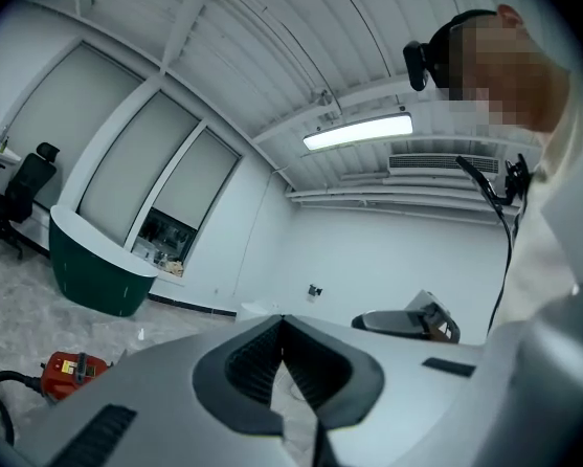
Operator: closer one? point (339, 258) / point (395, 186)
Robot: point (395, 186)
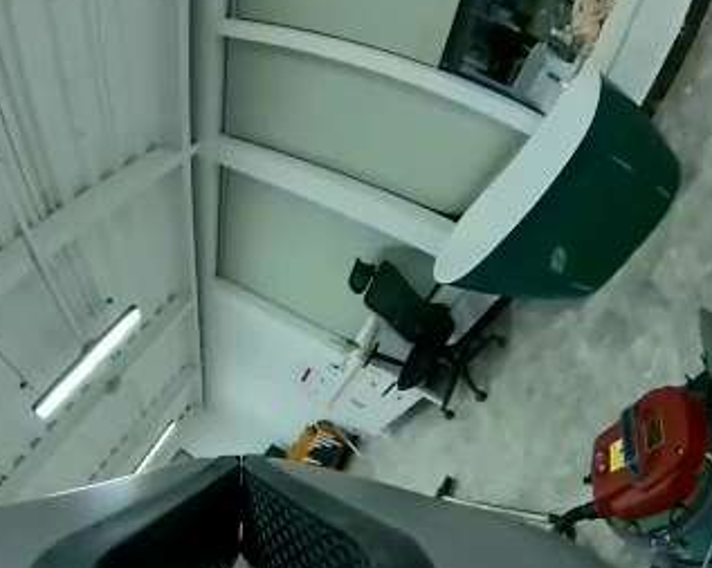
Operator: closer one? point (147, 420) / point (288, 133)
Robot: point (288, 133)
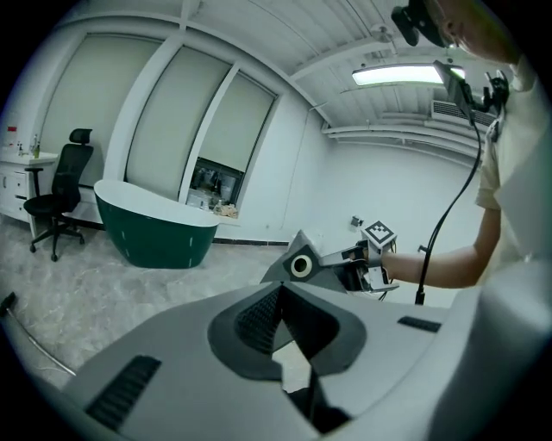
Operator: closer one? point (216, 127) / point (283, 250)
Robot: point (216, 127)
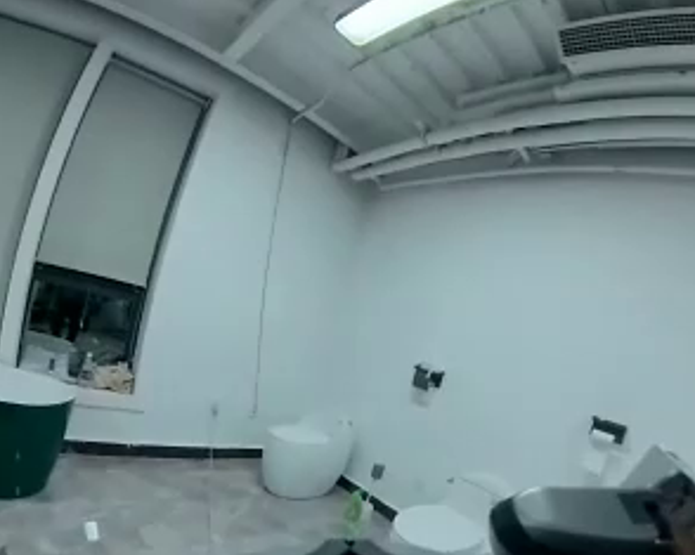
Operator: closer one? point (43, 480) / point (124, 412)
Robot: point (43, 480)
